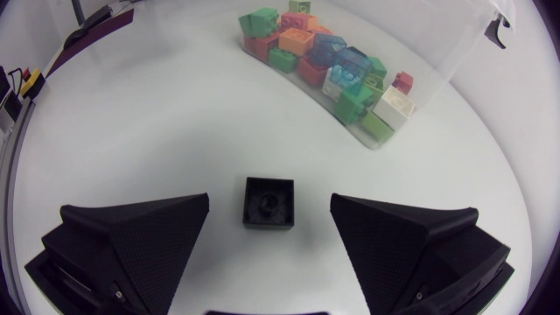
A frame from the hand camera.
Prompt: How much is the distance from the point at (x=281, y=130) to the point at (x=290, y=33), in cm? Round it. Format: JSON
Response: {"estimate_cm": 10}

Prompt: Estimate the distance that separates the point at (x=330, y=28) and the point at (x=433, y=223). Answer in cm. Round it. Format: JSON
Response: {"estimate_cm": 15}

Prompt: the depth at the point at (x=330, y=28), in cm? Round it. Format: JSON
Response: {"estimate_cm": 13}

Prompt: What depth does the camera see the point at (x=281, y=130) at, in cm? Round it. Format: JSON
Response: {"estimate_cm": 18}

Prompt: What's the camera's distance to the point at (x=433, y=223), in cm? Round it. Format: JSON
Response: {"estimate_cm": 4}

Prompt: what is distance of the point at (x=344, y=141) to the camera
Answer in cm. Round it. Format: JSON
Response: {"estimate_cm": 18}

Prompt: Find the distance between the point at (x=345, y=105) and the camera. Answer in cm. Round it. Format: JSON
Response: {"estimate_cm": 17}

